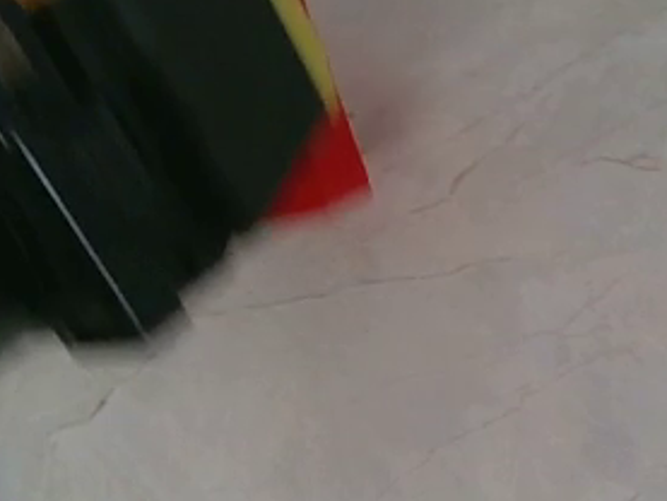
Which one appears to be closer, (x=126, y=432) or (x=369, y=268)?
(x=369, y=268)

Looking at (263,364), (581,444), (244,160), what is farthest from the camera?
(263,364)

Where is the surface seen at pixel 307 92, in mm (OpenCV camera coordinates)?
(-5, -34, 211)

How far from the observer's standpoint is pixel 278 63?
0.21m

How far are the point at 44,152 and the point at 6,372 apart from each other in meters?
0.19

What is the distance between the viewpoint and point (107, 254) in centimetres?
16.6

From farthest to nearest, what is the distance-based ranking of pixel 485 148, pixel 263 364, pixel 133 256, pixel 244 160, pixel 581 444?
pixel 263 364 → pixel 485 148 → pixel 581 444 → pixel 244 160 → pixel 133 256

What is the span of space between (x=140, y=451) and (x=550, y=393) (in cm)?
13.4

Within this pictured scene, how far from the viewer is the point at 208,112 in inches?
7.53

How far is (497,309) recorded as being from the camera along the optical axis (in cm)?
26.2

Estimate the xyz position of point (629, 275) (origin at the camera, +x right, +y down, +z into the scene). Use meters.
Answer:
(0.079, 0.007, 0.248)

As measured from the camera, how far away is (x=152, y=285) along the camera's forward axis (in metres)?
0.17

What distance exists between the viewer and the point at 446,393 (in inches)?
10.42

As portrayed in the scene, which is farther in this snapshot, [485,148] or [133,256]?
[485,148]

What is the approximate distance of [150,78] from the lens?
0.611 feet

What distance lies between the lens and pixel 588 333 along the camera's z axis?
25.0 centimetres

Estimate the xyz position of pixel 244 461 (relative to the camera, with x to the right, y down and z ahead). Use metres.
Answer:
(-0.027, 0.065, 0.289)

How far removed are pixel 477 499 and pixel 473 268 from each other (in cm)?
6.5

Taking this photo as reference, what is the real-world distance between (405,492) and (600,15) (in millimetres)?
144

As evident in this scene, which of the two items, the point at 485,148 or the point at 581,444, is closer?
the point at 581,444

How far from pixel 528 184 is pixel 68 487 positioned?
0.588ft

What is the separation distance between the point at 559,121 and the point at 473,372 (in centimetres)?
7.4

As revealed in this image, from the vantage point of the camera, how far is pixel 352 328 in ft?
0.92
